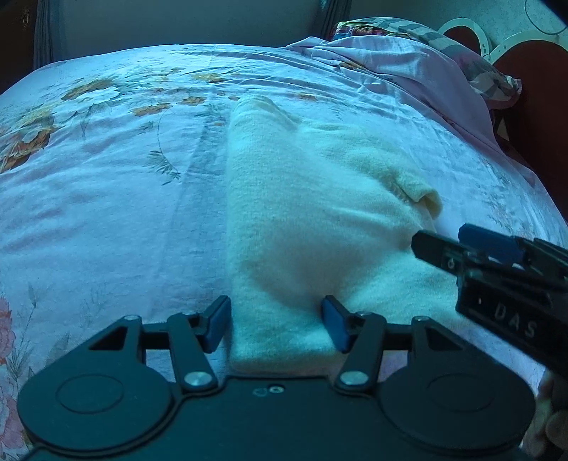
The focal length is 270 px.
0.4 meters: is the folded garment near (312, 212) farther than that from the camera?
No.
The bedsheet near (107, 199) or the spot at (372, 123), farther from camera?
spot at (372, 123)
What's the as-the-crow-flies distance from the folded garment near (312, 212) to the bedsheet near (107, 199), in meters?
0.176
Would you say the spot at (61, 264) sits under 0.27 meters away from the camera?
Yes.
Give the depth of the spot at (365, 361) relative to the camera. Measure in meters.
0.067
